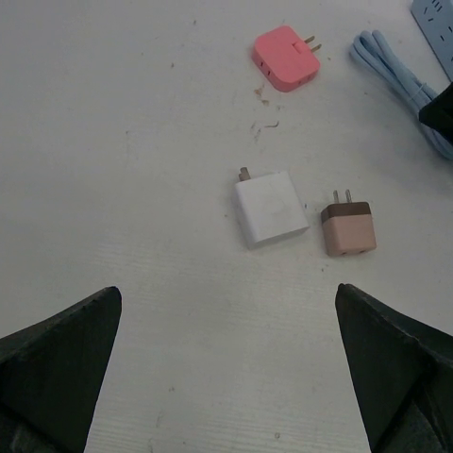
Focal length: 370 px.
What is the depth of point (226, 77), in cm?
38.2
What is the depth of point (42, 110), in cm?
34.2
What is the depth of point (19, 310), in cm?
29.1
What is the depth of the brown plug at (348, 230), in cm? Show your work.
Real size ≈ 4.7 cm
Endpoints: (344, 202), (352, 254)
Size in pixels = sqrt((352 - 344)^2 + (254 - 202)^2) = 53 px
Distance = focal length * real size / size in pixels = 370 * 4.7 / 53 = 32.8 cm
